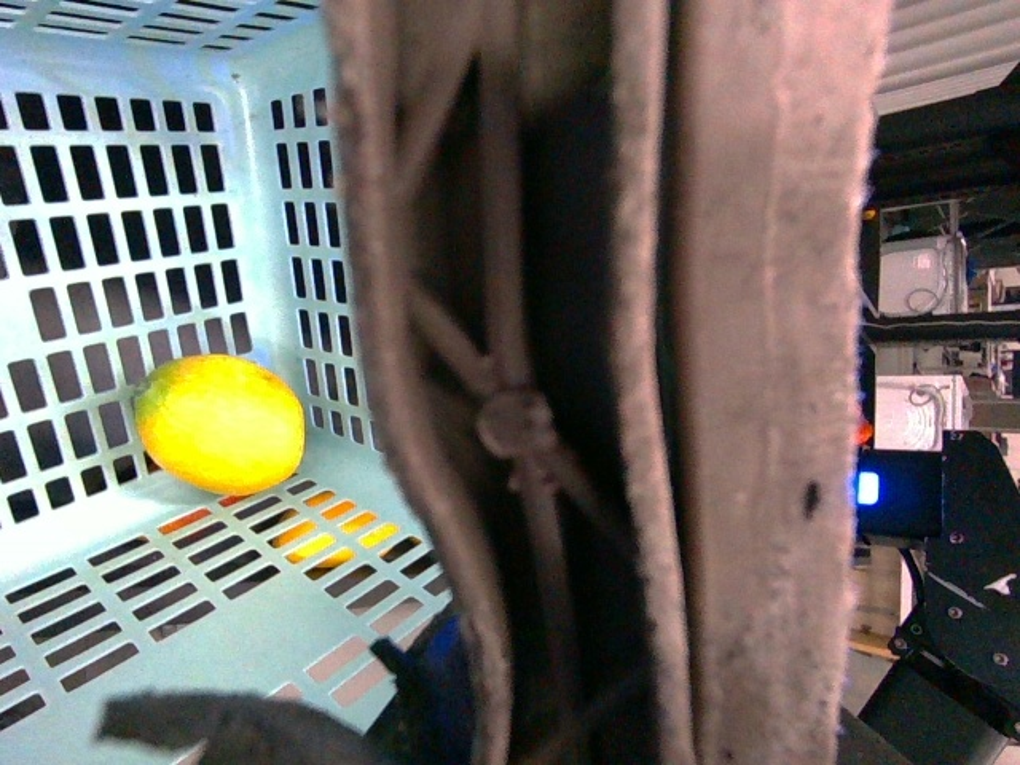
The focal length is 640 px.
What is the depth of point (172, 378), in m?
0.281
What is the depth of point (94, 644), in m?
0.235
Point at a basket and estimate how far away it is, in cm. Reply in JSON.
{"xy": [171, 207], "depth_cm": 29.2}
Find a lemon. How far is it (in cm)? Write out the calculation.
Position in the image: (220, 423)
Edge pixels: (219, 356), (219, 493)
Size in pixels = 493 − 356 = 137 px
Actual size ≈ 6.4 cm
Distance = focal length × actual size / size in pixels = 640 × 6.4 / 137 = 29.9 cm
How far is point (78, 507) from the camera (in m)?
0.288
